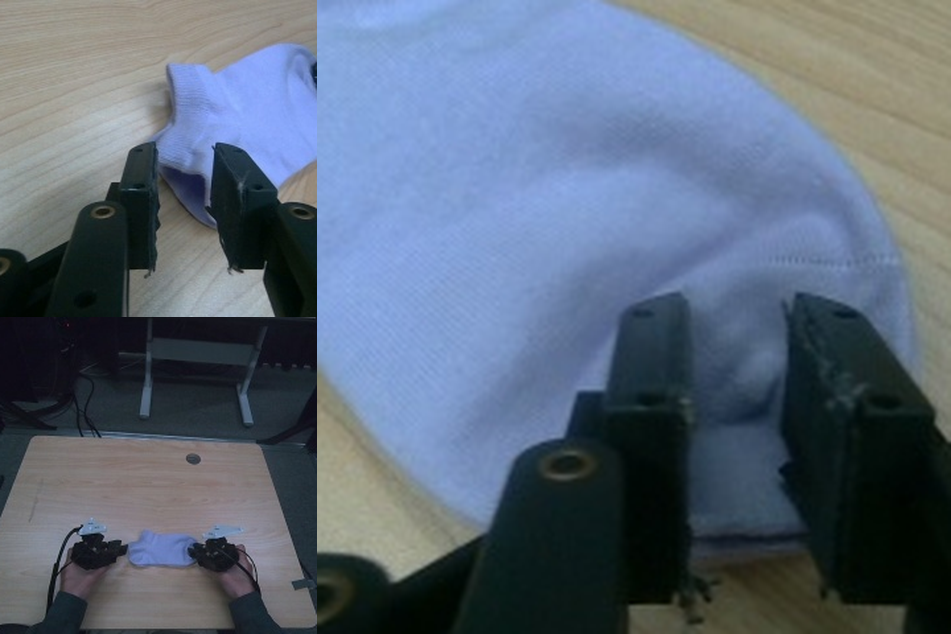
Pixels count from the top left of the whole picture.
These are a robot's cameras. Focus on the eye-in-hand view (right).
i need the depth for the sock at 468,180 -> 4.5in
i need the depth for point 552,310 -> 3.9in
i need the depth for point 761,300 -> 3.9in
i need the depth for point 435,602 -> 2.5in
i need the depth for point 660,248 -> 4.0in
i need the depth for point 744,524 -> 3.4in
